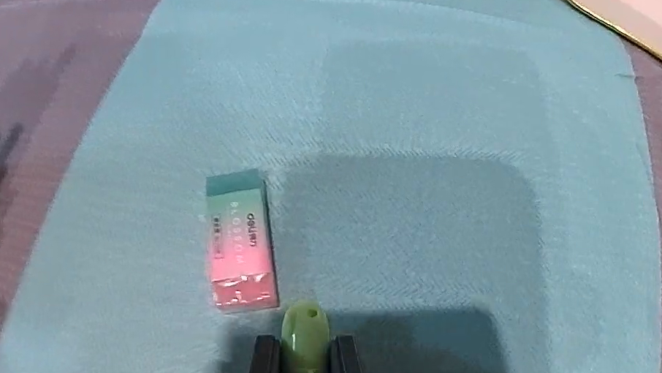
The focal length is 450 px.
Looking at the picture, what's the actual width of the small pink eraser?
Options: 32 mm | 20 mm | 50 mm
20 mm
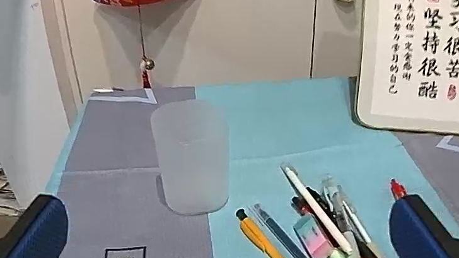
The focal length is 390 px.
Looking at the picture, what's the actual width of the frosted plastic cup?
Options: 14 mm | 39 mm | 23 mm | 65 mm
65 mm
